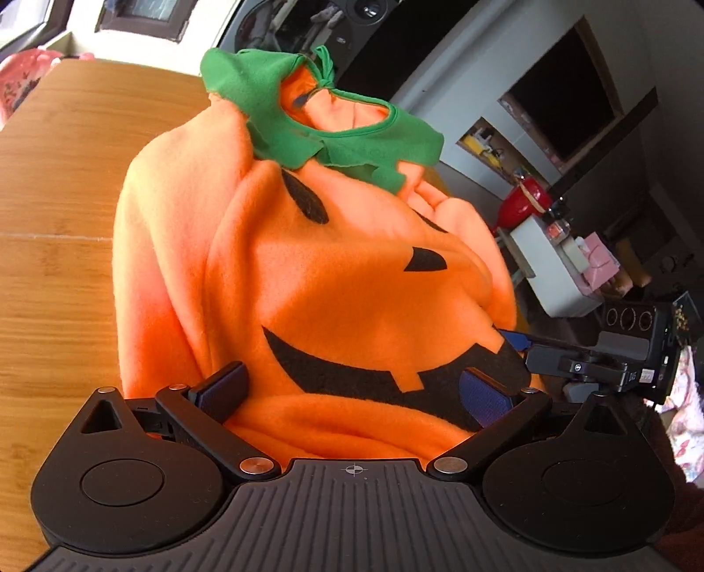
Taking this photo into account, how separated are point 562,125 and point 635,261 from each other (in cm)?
195.0

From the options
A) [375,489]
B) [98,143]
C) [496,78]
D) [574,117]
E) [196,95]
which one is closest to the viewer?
[375,489]

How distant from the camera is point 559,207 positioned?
404.3 centimetres

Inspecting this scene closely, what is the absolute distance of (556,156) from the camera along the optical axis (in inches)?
125.85

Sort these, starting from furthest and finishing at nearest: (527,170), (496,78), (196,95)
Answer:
(527,170), (496,78), (196,95)

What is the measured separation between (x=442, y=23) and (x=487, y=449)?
188.9 cm

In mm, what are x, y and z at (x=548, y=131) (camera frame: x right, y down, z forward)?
(2110, -1729, 2822)

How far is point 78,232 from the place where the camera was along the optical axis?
14.5 cm

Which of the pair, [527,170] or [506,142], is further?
[527,170]

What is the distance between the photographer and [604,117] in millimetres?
2694

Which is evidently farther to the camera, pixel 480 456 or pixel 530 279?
pixel 530 279

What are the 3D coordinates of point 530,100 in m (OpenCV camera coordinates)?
(1.676, -1.801, 2.412)

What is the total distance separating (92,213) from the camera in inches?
6.20

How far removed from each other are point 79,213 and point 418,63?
1840 mm

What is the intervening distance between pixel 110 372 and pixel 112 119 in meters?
0.229

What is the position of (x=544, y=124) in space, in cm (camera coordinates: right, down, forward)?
(201.0, -175.1, 272.6)

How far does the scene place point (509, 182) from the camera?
341.7 cm

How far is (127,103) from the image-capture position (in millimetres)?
226

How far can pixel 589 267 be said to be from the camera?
1907 mm

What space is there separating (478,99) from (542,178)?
1.831 m

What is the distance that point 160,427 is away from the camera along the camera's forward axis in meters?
0.080

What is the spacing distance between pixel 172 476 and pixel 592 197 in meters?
5.759

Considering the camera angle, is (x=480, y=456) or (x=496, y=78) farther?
(x=496, y=78)
